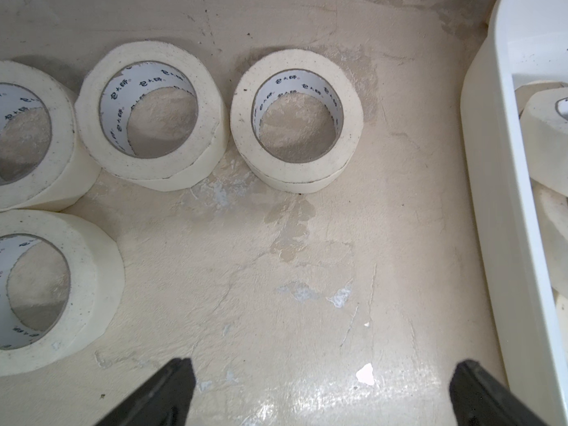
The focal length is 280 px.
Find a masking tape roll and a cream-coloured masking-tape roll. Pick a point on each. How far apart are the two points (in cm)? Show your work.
Masking tape roll: at (292, 71), depth ~ 24.2 cm
Cream-coloured masking-tape roll: at (44, 186), depth ~ 21.4 cm
Difference in the image plane ~ 21.4 cm
Depth difference = 24.2 - 21.4 = 2.8 cm
Straight-line distance = sqrt(difference in the image plane**2 + depth difference**2) = sqrt(21.4**2 + 2.8**2) = 21.6 cm
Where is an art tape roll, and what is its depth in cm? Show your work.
Location: (139, 68)
Opposite edges: (130, 181), (179, 48)
Span in pixels = sqrt((179 - 130)**2 + (181 - 48)**2) = 142 px
True span ~ 11.2 cm
Distance = focal length * true span / span in pixels = 280 * 11.2 / 142 = 22.1 cm
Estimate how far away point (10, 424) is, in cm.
22.4
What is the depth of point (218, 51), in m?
0.273
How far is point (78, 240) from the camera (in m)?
0.215
